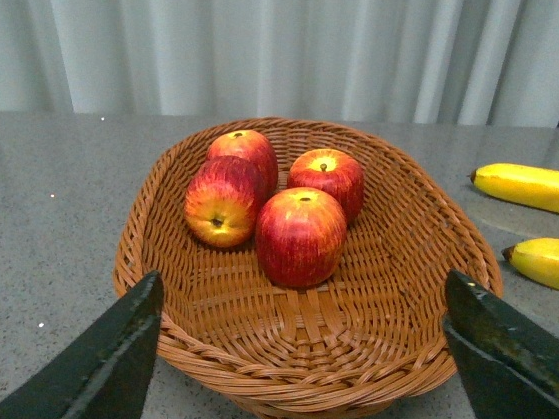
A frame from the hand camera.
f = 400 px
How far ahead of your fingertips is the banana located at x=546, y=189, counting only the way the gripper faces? Looks like 28.1 centimetres.
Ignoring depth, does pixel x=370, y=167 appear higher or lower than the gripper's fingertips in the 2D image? In the 2D image, pixel x=370, y=167 appears higher than the gripper's fingertips.
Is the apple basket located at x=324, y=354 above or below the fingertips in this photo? In the photo, the apple basket located at x=324, y=354 is below the fingertips.
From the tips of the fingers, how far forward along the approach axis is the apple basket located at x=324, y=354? About 8.6 centimetres along the axis.
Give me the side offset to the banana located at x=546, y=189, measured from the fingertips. Should be 29.0 centimetres to the right.
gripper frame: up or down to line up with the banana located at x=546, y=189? Go down.
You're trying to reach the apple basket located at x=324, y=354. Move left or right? I'm going with right.
